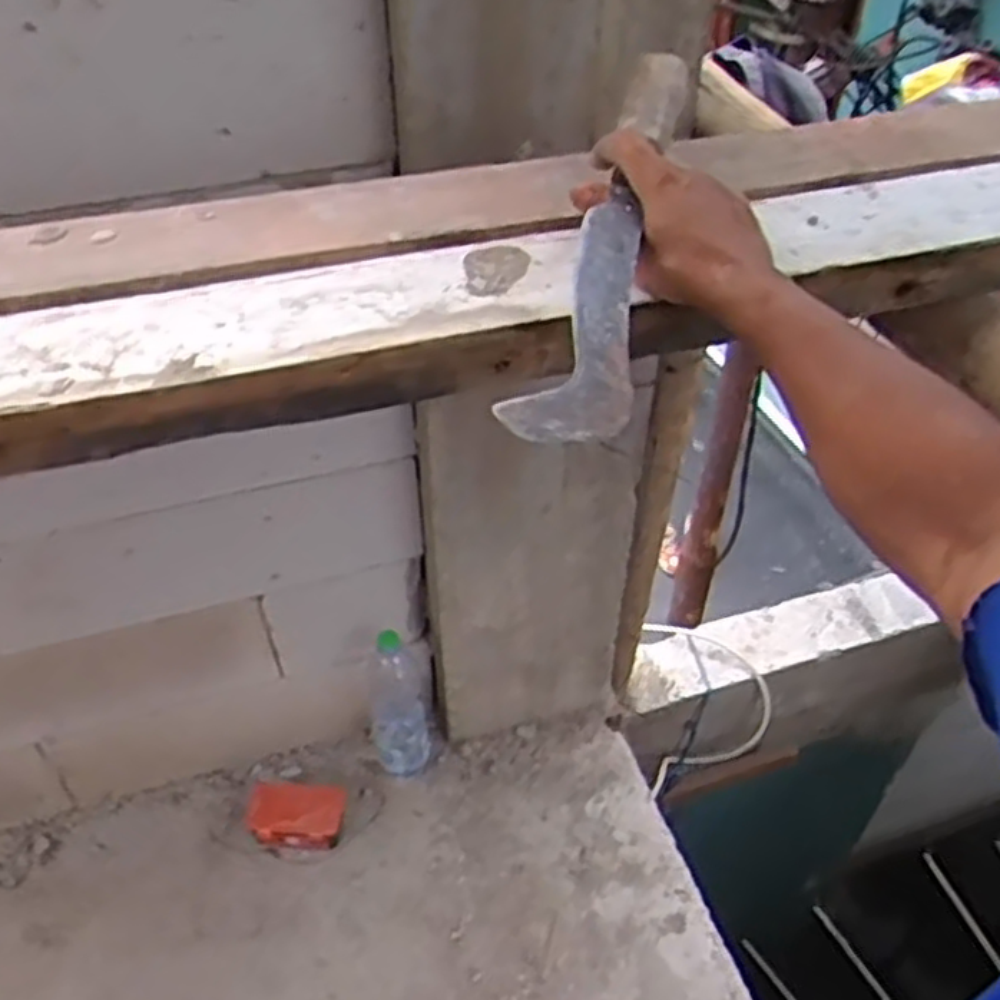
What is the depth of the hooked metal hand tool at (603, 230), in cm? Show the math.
Edges: (688, 68), (528, 442)
Actual size parallel to the image plane ~ 24.5 cm
Size in the image = sqrt((688 - 528)**2 + (442 - 68)**2) = 407 px
Focal length ~ 940 px
Depth = focal length * actual size / size in the image = 940 * 24.5 / 407 = 56.6 cm
